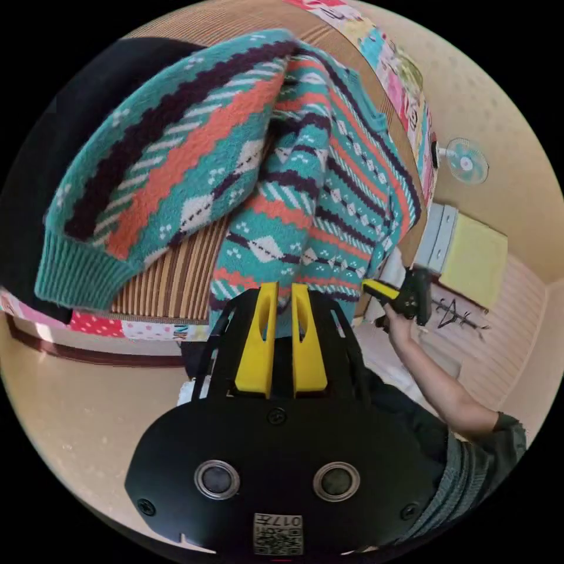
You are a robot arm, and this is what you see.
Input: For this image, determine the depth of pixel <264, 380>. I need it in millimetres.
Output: 63mm
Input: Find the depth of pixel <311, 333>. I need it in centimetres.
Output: 8.3cm
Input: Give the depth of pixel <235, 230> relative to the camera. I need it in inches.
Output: 7.8in
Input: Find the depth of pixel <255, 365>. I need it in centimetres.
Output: 6.9cm
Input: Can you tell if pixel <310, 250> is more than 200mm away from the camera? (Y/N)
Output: Y
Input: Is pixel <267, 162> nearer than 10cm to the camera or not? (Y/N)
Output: N
